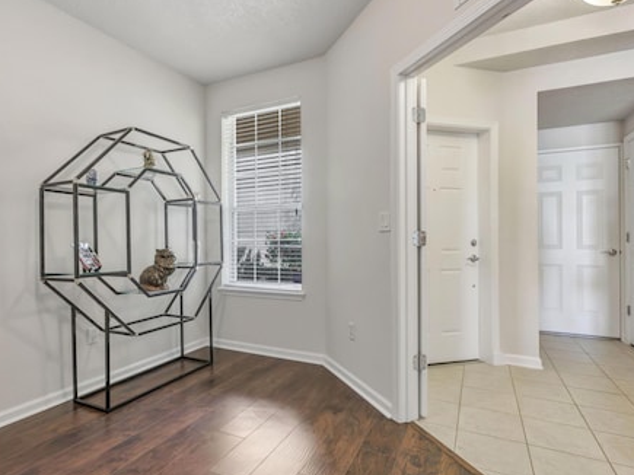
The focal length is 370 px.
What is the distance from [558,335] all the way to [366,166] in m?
3.17

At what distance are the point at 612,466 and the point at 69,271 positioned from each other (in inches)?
122

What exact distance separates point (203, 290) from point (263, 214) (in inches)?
36.3

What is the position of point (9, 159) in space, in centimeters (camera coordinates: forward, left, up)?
(198, 176, 45)

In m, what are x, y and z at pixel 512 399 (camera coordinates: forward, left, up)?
(2.47, -1.23, -1.03)

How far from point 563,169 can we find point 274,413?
3875mm

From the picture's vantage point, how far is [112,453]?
172 centimetres

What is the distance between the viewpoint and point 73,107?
2319mm

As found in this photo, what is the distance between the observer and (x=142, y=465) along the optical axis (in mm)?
1649

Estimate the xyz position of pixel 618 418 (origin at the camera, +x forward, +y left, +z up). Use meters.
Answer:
(2.26, -1.70, -1.03)

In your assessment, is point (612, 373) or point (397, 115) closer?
point (397, 115)

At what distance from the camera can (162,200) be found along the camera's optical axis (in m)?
3.00

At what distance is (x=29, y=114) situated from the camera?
2.08 meters

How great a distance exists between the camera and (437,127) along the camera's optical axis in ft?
9.98

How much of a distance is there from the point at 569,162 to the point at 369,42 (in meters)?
2.92

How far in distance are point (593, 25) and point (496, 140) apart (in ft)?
3.00

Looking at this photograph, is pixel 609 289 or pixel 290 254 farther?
pixel 609 289

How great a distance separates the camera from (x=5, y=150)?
1960 mm

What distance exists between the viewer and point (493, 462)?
5.84 feet

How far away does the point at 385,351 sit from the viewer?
225 cm

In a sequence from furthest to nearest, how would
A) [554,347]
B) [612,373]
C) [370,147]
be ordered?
1. [554,347]
2. [612,373]
3. [370,147]

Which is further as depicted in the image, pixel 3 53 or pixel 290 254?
pixel 290 254

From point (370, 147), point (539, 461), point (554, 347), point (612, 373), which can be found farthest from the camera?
point (554, 347)
